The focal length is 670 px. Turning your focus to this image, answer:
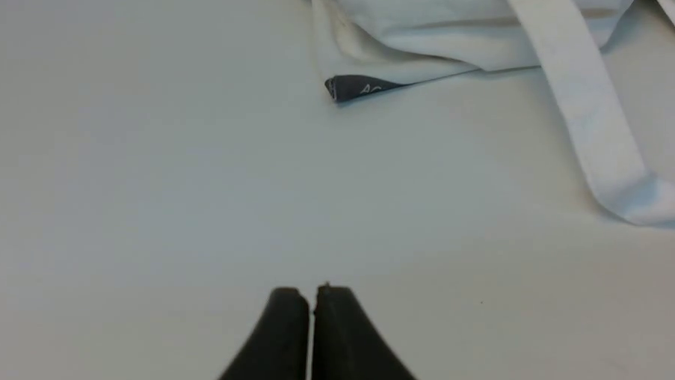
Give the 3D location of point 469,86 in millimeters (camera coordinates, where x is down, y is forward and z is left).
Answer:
(-60, 393, -76)

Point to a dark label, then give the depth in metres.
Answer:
[357,88], 0.385 metres

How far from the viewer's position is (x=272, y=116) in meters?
0.38

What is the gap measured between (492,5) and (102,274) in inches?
9.45

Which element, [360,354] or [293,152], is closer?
[360,354]

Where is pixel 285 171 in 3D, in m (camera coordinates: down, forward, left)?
(-0.010, 0.349, 0.027)

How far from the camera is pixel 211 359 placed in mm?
270

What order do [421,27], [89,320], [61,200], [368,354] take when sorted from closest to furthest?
[368,354] < [89,320] < [61,200] < [421,27]

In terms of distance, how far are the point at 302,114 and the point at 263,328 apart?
0.29m

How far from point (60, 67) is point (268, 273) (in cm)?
23.8

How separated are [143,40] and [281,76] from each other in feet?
0.37

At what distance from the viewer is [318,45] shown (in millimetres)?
415

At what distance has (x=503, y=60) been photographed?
15.23 inches

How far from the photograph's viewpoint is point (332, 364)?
90 mm

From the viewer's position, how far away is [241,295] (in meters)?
0.29

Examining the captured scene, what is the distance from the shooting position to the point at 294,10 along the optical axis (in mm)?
473

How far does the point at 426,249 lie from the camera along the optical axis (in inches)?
12.05

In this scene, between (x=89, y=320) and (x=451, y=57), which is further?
(x=451, y=57)
